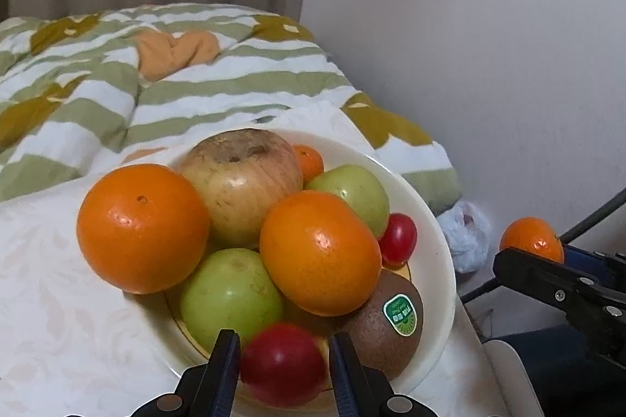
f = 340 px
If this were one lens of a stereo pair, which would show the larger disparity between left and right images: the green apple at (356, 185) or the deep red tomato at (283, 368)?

The deep red tomato

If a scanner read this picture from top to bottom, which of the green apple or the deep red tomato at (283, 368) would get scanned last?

The deep red tomato

